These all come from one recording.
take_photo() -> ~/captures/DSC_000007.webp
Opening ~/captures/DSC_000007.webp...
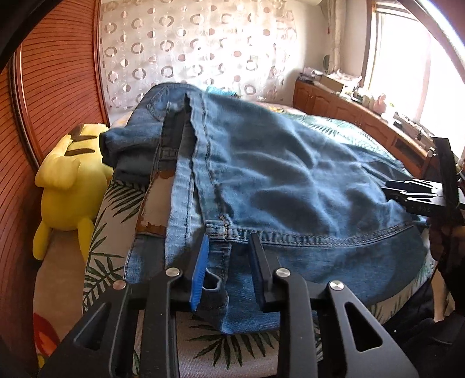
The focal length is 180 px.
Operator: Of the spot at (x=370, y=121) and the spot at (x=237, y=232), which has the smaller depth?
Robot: the spot at (x=237, y=232)
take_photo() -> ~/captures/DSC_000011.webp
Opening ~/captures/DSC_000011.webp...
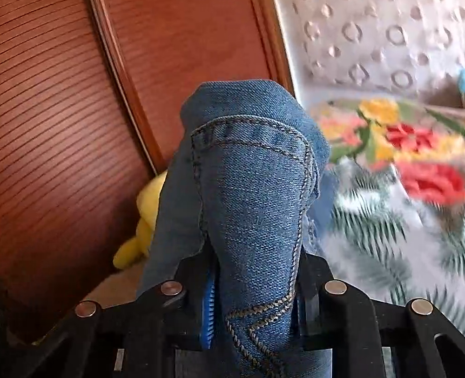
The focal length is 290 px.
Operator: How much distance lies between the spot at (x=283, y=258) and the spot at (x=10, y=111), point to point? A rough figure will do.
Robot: around 70 cm
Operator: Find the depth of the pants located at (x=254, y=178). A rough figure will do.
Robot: around 9 cm
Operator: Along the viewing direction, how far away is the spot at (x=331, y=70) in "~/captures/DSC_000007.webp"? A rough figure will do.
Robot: around 146 cm
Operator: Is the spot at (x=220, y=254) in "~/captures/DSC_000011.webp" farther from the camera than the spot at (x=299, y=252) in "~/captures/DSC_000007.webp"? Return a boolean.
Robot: false
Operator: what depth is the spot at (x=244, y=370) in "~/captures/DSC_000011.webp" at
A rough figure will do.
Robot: around 8 cm
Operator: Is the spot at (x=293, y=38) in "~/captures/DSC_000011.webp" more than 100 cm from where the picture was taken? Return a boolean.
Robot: true
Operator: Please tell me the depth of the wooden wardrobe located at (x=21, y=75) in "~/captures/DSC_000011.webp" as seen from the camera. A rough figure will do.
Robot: around 50 cm
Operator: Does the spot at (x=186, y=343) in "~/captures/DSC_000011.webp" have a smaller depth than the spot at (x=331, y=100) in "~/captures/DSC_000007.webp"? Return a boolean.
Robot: true
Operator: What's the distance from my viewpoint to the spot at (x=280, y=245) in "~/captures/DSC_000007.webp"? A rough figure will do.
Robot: around 12 cm
